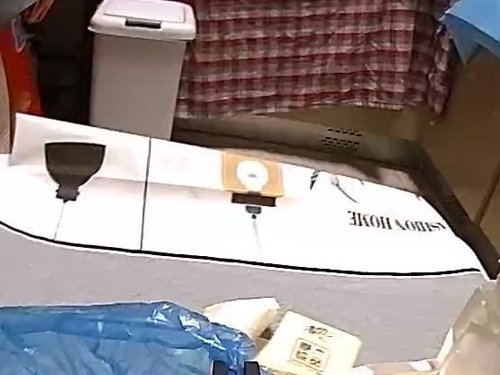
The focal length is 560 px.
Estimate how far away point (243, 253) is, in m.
0.450
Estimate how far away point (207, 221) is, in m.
0.473
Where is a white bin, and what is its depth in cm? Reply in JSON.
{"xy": [143, 37], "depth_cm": 93.7}
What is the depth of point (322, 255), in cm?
46.6
